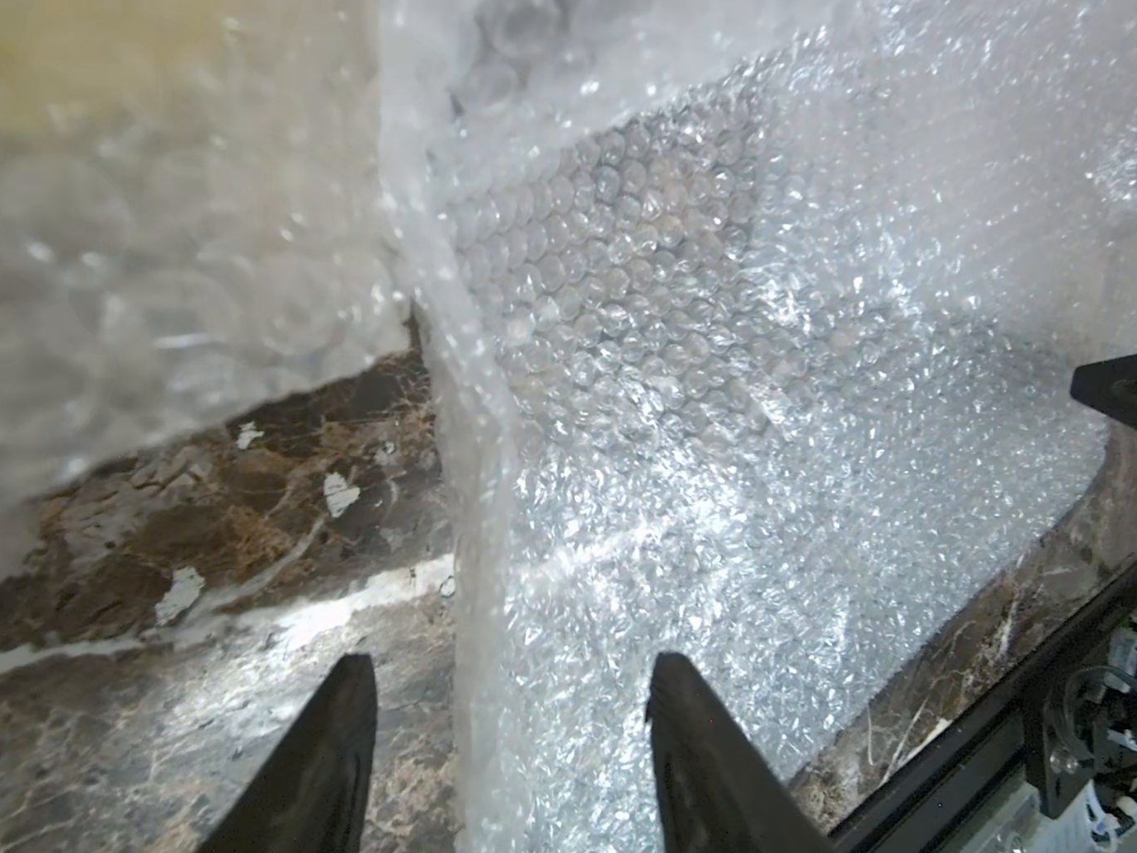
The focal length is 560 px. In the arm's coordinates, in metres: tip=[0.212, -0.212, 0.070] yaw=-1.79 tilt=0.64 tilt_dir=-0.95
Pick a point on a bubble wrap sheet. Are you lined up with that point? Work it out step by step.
Bubble wrap sheet: at (767, 305)
Spot straight below the gripper: (411, 573)
Offset right in the image ≈ 0.128 m
Offset up in the image ≈ 0.072 m
Image right, in the arm's axes = (cos(yaw), sin(yaw)) = (cos(-1.79), sin(-1.79)) = (-0.217, -0.976)
Image up, in the arm's axes = (-sin(yaw), cos(yaw)) = (0.976, -0.217)
Move = offset right × image right + offset up × image up = 0.128 × (-0.217, -0.976) + 0.072 × (0.976, -0.217) = (0.042, -0.141) m
Target = tip + move = (0.212, -0.212) + (0.042, -0.141) = (0.254, -0.353) m
Distance to move = √(0.042² + (-0.141)²) = 0.147 m
Lined up (within 0.02 m)? 0.147 ≥ 0.02, so no
